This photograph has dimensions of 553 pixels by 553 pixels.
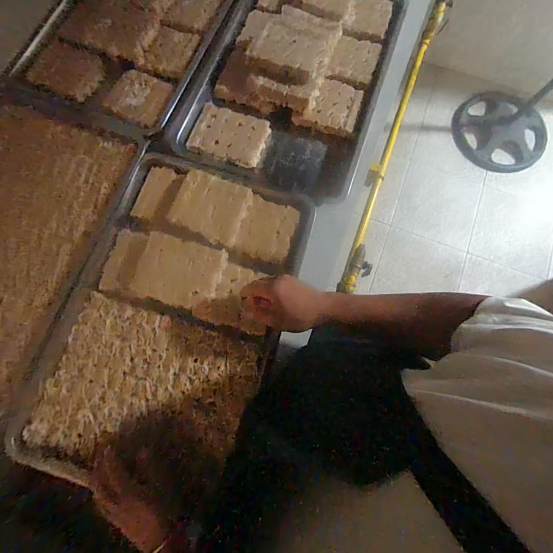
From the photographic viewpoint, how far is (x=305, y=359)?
0.514 m

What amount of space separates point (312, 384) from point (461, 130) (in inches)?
69.30

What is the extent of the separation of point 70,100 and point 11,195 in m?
0.250

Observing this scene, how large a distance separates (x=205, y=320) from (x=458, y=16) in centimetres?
194.0

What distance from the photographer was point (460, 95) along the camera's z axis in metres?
1.474

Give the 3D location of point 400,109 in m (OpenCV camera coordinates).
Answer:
(0.357, -0.481, 0.783)

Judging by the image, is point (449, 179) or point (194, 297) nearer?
point (194, 297)

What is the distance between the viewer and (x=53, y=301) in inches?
23.19

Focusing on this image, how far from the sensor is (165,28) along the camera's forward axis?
642mm

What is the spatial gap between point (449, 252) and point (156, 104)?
1391 millimetres

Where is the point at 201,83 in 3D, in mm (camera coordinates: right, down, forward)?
(-169, -442, 631)

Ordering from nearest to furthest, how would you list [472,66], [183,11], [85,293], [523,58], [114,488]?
[114,488]
[85,293]
[183,11]
[523,58]
[472,66]

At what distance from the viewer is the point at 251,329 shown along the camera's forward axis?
55.8 centimetres

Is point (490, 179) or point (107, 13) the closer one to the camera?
point (107, 13)

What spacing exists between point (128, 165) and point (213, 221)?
236 mm

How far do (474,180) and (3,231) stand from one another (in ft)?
6.267

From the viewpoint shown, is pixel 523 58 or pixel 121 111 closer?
pixel 121 111

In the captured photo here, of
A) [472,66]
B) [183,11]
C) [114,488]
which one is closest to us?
[114,488]

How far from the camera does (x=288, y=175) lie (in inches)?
25.12

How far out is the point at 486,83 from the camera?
56.41 inches

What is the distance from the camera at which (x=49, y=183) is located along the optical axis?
1.992 ft

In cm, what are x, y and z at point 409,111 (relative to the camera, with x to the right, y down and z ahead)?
(75.3, -93.5, 154.7)

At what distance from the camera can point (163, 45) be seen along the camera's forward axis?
0.640m
